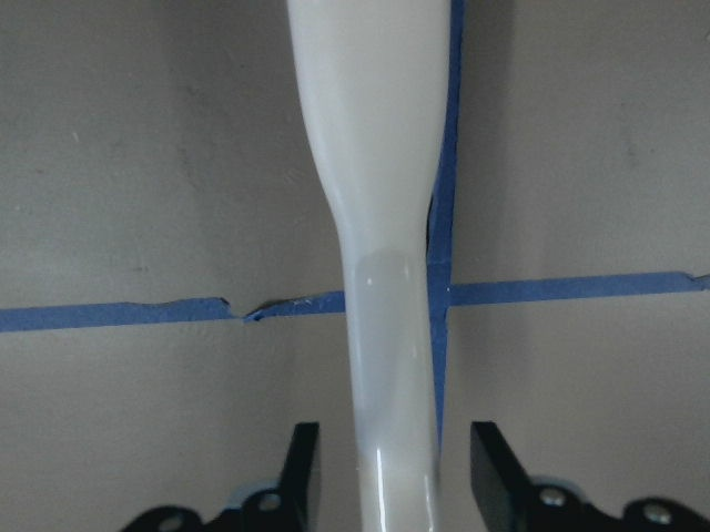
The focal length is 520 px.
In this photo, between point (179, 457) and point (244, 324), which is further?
point (179, 457)

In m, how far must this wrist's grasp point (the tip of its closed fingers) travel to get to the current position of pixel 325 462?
0.09

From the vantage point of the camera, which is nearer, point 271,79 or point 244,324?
point 271,79

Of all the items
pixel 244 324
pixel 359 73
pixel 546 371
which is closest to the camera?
pixel 359 73

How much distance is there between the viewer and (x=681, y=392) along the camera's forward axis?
0.789ft

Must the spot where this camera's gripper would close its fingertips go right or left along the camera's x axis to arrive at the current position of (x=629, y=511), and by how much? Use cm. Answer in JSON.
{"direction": "right", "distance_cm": 4.5}

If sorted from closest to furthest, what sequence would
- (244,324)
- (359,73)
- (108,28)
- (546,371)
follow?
(359,73)
(108,28)
(244,324)
(546,371)

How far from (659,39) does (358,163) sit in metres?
0.12

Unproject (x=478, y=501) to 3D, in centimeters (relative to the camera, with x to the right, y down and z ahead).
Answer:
(3.7, 7.1, 15.6)

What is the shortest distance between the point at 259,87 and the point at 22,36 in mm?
75

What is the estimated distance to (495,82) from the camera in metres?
0.18

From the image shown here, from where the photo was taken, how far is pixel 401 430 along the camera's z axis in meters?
0.14

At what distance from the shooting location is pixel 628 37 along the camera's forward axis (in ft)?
0.58

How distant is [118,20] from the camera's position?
0.16 meters

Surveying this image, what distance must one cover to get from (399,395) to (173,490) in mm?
158

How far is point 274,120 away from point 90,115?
0.06 m

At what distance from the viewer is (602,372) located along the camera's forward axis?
0.762ft

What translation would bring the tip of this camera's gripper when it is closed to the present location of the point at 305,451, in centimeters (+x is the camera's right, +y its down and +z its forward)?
(-2.6, -0.9, -2.4)

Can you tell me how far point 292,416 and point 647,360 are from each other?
16.2 cm

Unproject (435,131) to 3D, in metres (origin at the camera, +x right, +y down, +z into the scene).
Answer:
(0.021, -0.036, 0.136)

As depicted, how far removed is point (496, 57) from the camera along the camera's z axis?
174mm

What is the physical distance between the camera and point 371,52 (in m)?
0.12

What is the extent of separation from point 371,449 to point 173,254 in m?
0.11

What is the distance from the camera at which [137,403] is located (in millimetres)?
221

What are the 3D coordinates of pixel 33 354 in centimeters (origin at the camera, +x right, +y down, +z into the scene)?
(-13.1, 3.5, 20.8)

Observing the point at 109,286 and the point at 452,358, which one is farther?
the point at 452,358

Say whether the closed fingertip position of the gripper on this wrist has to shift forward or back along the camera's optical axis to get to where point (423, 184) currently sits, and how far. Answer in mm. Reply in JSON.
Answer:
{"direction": "back", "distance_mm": 22}
